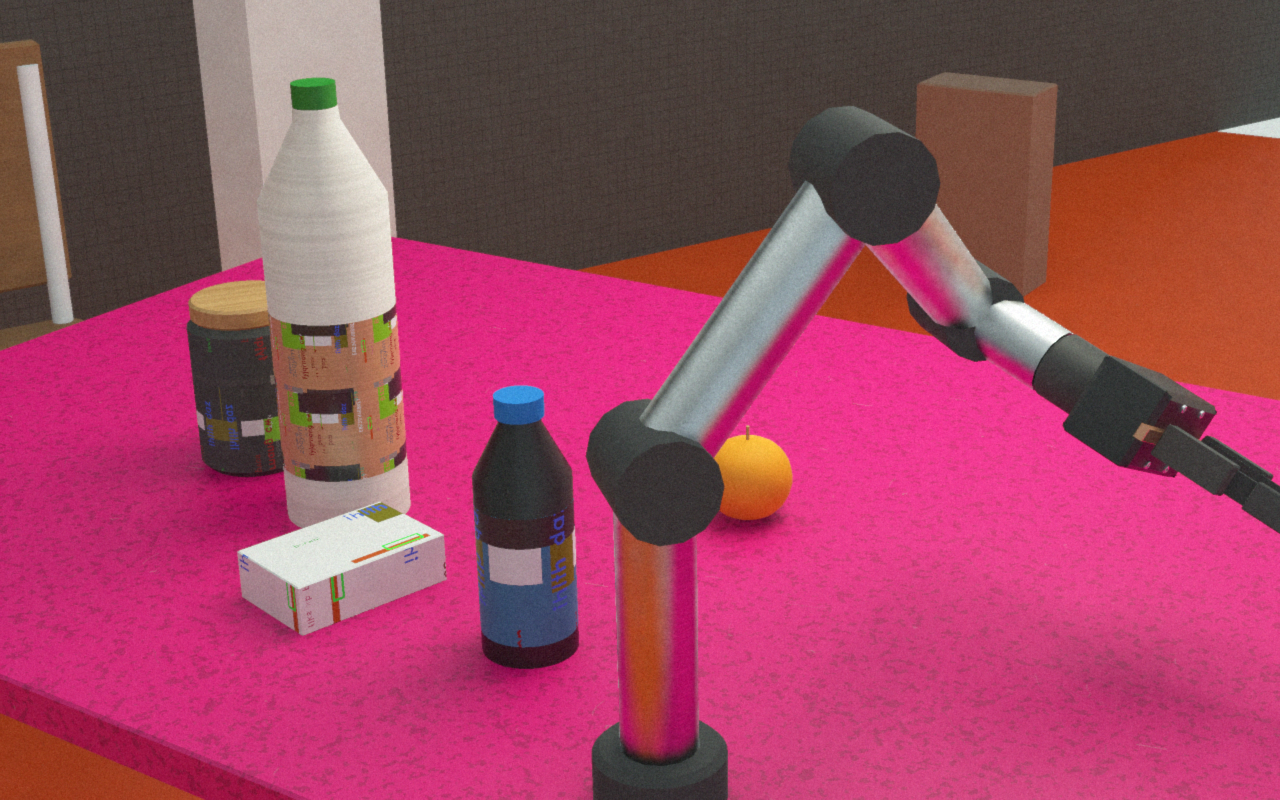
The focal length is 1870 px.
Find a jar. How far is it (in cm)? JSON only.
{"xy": [234, 379], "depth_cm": 137.6}
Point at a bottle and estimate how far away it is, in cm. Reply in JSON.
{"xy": [332, 317], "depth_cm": 125.6}
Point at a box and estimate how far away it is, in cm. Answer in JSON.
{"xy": [341, 567], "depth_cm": 118.7}
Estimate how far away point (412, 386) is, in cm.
158.3
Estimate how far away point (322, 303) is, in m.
1.251
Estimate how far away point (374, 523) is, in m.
1.247
